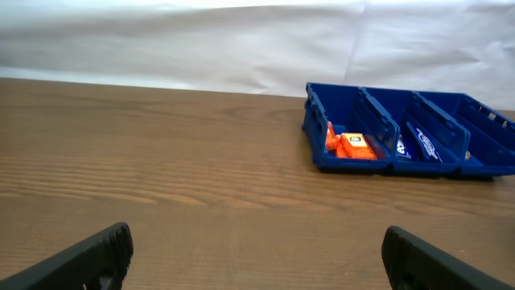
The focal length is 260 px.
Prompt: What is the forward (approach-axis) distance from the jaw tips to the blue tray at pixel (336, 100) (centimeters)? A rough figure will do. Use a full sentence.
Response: The approach depth from the fingertips to the blue tray at pixel (336, 100) is about 39 centimeters.

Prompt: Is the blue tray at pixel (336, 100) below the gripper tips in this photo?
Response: No.

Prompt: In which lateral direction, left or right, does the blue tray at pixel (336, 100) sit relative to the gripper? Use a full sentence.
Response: Compared with the jaws, the blue tray at pixel (336, 100) is off to the right.

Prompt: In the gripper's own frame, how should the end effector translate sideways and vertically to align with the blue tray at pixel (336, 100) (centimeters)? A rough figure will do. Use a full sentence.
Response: To line the gripper up with the blue tray at pixel (336, 100) in its own frame, it should move 13 centimeters to the right and 6 centimeters down.

